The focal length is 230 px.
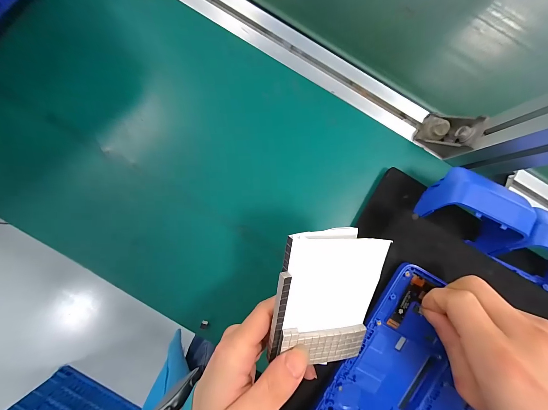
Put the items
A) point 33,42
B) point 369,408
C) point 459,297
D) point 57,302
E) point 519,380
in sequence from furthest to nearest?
1. point 57,302
2. point 33,42
3. point 369,408
4. point 459,297
5. point 519,380

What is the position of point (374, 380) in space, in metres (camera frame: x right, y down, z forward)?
(0.092, 0.160, 0.212)

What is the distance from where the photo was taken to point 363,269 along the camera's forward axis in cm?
17.7

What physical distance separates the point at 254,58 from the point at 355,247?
0.748 feet

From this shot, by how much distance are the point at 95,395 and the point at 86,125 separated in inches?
50.01

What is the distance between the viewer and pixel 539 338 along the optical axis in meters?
0.14

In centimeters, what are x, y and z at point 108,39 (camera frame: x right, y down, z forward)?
(-18.8, -18.8, 26.4)

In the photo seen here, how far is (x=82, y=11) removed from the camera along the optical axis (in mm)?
258

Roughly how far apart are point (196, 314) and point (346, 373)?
0.509ft

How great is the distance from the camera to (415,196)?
0.24 metres

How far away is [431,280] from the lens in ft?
0.68

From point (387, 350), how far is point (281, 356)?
0.11 m

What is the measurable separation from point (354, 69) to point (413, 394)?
33.4 cm

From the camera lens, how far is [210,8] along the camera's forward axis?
256 mm

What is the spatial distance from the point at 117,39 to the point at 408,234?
0.38 m

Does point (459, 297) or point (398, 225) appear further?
point (398, 225)

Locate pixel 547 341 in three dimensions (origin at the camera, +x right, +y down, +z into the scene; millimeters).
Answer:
(170, 85, 144)

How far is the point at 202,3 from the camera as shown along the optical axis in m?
0.26

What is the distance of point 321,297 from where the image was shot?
0.18 m

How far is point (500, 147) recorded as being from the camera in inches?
8.00

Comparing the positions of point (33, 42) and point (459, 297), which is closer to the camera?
point (459, 297)

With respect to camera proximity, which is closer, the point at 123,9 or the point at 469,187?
the point at 469,187

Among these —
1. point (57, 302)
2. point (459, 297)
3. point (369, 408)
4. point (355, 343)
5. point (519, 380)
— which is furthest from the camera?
point (57, 302)
